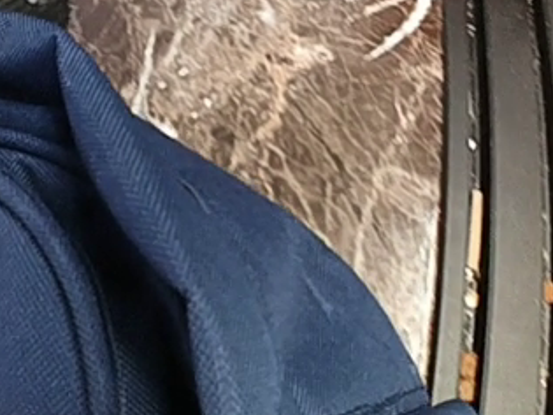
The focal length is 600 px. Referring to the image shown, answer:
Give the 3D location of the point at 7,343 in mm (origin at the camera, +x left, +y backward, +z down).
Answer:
(56, -118, 30)

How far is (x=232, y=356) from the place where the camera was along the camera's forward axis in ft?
0.28

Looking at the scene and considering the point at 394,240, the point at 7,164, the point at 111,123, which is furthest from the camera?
the point at 394,240

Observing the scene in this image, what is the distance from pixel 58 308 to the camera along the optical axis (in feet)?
0.40

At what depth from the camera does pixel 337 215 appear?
208 millimetres

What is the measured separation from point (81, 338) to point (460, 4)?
20.5 cm

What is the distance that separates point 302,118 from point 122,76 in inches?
2.86

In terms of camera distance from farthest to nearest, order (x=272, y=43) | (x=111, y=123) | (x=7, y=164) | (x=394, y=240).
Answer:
(x=272, y=43)
(x=394, y=240)
(x=7, y=164)
(x=111, y=123)

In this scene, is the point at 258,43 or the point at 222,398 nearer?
the point at 222,398

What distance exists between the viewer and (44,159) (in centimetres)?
13.5

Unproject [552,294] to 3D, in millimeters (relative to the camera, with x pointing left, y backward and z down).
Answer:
(-98, -199, 33)

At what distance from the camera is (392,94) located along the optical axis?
0.741 feet

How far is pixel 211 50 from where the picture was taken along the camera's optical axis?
9.15 inches

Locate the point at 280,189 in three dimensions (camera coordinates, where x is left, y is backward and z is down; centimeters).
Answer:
(-0.1, -21.1, -0.6)

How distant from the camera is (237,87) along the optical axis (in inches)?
8.90

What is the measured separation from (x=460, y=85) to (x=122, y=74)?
0.13 m

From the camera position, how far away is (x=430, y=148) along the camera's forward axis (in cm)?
21.8

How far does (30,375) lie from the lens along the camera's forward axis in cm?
11.7

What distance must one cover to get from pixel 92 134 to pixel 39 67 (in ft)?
0.10

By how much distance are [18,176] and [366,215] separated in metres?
0.12

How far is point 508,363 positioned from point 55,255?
0.488 ft

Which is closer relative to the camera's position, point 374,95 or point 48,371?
point 48,371

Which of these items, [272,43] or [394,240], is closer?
[394,240]
